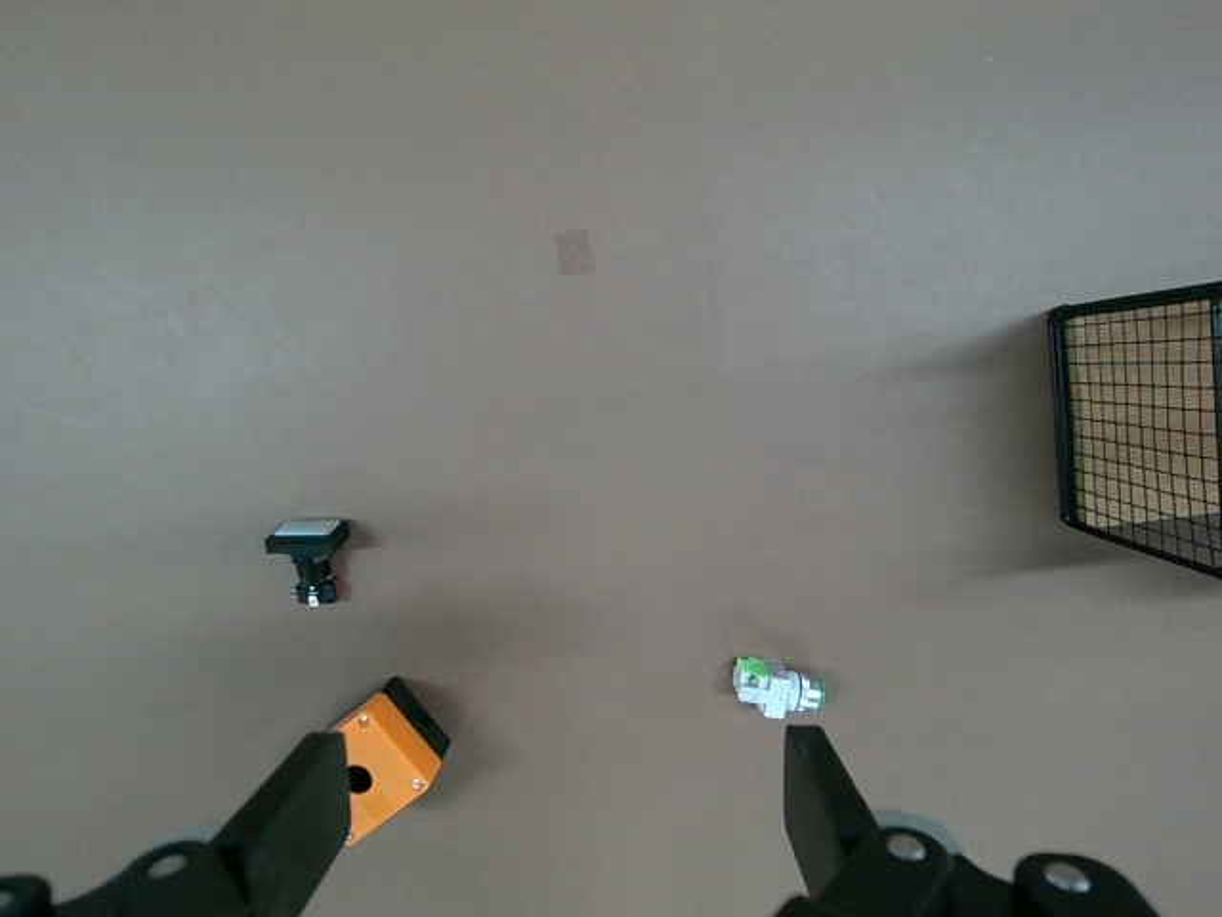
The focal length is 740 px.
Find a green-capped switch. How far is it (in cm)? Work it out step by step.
Pixel: (779, 686)
Edges: (732, 674), (819, 708)
Size in the image = √((819 − 732)² + (708 − 674)²) = 93 px
True size ≈ 6.8 cm
Depth = focal length × true size / size in the image = 740 × 6.8 / 93 = 54.1 cm
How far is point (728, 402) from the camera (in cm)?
52.9
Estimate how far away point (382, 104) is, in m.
0.51
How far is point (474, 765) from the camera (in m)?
0.57
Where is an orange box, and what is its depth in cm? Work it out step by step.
Pixel: (380, 755)
Edges: (342, 722), (409, 803)
Size in the image = √((409 − 342)² + (803 − 722)²) = 105 px
True size ≈ 7.2 cm
Depth = focal length × true size / size in the image = 740 × 7.2 / 105 = 50.7 cm
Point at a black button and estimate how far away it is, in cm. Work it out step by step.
Pixel: (308, 560)
Edges: (308, 520), (308, 604)
Size in the image = 604 − 520 = 84 px
True size ≈ 6.2 cm
Depth = focal length × true size / size in the image = 740 × 6.2 / 84 = 54.6 cm
